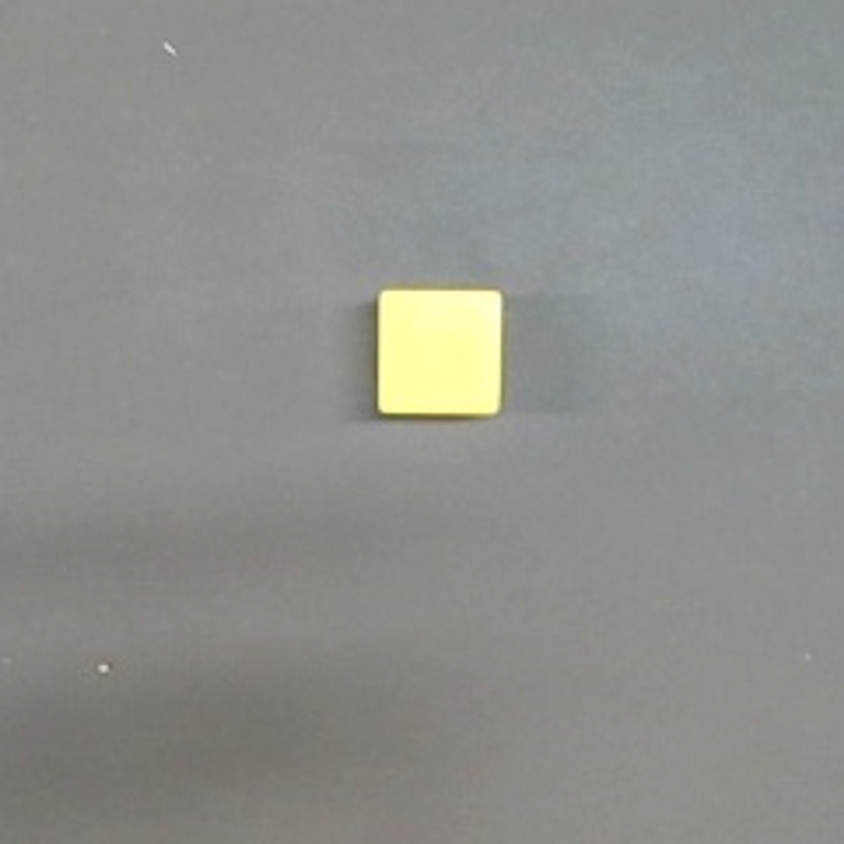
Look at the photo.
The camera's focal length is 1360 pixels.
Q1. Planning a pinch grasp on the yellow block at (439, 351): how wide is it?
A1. roughly 5.3 cm

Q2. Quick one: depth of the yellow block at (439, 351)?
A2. roughly 54.3 cm

